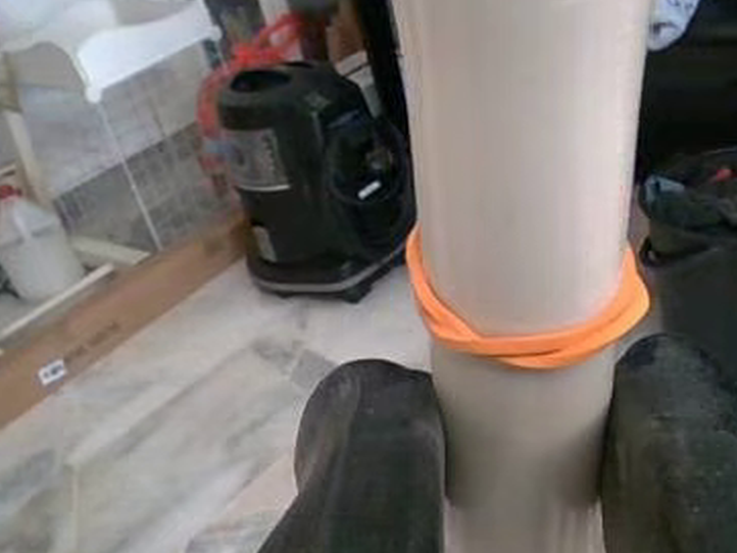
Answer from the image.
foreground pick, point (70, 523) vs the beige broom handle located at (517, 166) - The beige broom handle located at (517, 166).
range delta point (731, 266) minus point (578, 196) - 95 cm.
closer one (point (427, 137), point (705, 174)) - Point (427, 137).
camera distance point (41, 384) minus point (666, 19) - 41 cm.
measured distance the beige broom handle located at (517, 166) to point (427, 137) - 1 cm.
